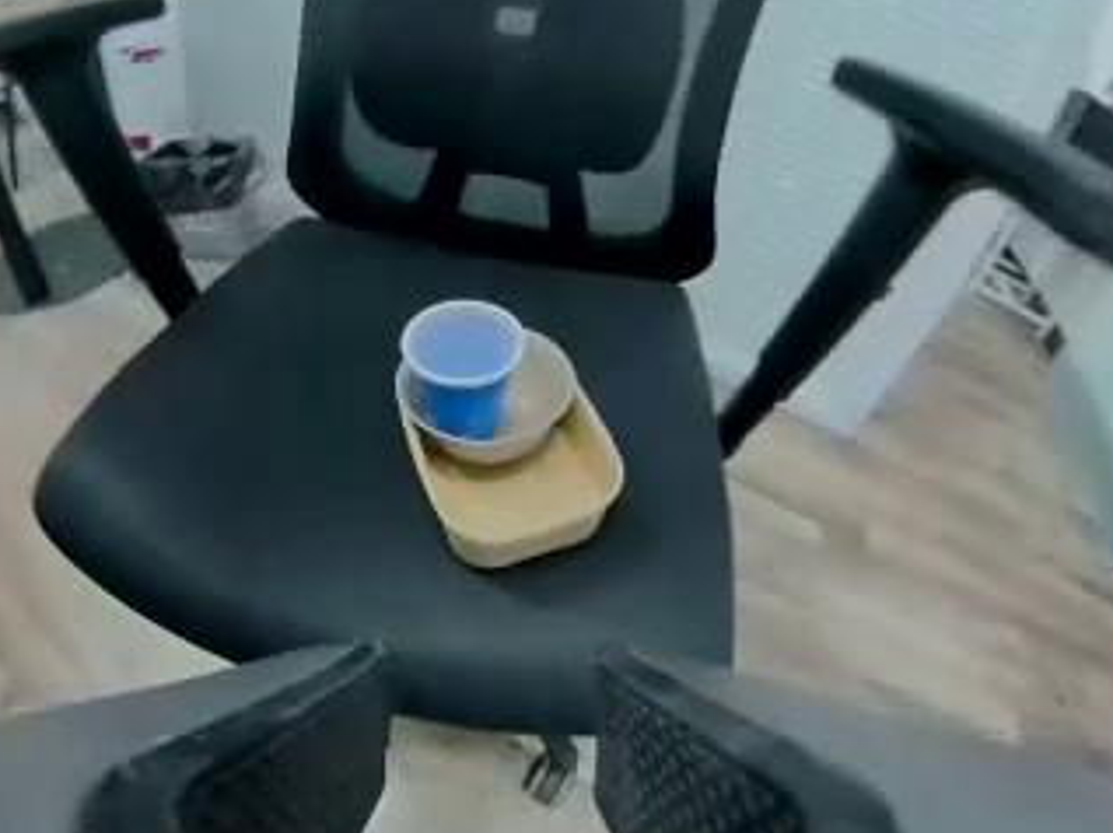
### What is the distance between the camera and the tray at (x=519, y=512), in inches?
Around 12.1 in.

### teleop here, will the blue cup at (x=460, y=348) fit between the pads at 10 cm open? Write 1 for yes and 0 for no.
1

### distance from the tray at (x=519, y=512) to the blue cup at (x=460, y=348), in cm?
~10.6 cm

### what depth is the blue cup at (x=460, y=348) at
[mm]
Approximately 322 mm.

